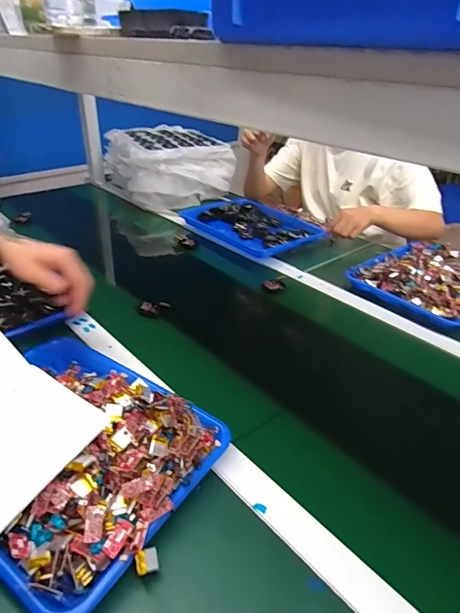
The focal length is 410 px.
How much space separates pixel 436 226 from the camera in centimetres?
104.6

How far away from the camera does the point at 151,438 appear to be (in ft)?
1.496

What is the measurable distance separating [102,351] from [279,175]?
877 millimetres

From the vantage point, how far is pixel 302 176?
1.232 metres

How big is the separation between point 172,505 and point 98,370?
256mm

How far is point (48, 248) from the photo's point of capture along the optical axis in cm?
53.6

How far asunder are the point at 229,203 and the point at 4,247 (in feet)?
2.299

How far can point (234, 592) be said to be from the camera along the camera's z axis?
14.43 inches

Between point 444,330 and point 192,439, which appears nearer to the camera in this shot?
point 192,439

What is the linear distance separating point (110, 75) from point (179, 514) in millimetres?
455

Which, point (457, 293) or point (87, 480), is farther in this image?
point (457, 293)

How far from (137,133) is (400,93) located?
1147 millimetres

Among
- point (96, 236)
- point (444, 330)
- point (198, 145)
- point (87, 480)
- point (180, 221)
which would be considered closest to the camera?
point (87, 480)

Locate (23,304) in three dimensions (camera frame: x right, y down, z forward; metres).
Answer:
(-0.335, -0.003, 0.663)

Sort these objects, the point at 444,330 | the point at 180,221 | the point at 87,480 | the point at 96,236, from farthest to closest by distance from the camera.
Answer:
the point at 96,236
the point at 180,221
the point at 444,330
the point at 87,480

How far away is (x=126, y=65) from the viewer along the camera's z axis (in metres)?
0.406

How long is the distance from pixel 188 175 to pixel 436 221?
68.1cm

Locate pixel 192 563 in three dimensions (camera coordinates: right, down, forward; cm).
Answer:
(-3.5, 24.1, 38.5)

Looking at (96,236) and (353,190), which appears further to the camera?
(96,236)

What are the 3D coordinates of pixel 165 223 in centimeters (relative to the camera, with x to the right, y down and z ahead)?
(-18.4, -23.6, 117.0)

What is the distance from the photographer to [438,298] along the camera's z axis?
751mm

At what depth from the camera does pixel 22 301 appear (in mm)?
670

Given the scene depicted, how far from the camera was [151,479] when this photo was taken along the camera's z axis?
1.325 ft
